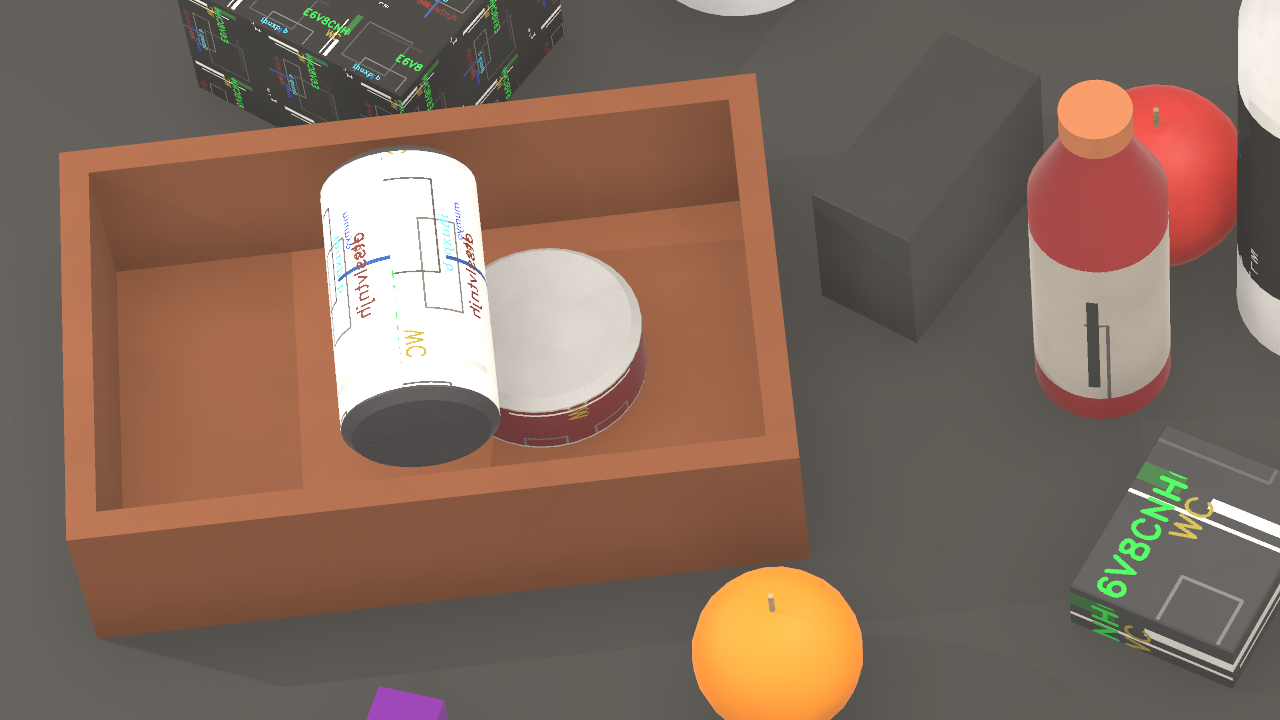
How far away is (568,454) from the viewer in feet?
7.505

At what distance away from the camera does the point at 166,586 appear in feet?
7.316

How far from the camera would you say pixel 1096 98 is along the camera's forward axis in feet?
7.067

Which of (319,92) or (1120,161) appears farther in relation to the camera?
(319,92)

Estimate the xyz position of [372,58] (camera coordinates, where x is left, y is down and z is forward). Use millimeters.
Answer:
(115, -130, 2326)

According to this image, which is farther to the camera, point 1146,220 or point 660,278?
point 660,278

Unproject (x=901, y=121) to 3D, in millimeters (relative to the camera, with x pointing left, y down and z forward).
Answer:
(-111, -101, 2285)

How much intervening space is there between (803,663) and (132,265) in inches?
15.31

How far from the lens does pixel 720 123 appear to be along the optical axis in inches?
91.00

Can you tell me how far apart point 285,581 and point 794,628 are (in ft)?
0.730

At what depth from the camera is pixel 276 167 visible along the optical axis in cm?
231.3

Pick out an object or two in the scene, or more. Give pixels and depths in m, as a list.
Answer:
- box (1188,559): 2.200 m
- can (562,346): 2.277 m

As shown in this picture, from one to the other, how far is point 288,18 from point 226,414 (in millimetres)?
176

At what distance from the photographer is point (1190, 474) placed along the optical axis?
222.4 cm

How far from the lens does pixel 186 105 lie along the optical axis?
2.418m

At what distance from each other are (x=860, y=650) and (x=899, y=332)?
186 millimetres

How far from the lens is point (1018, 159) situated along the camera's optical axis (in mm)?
2315
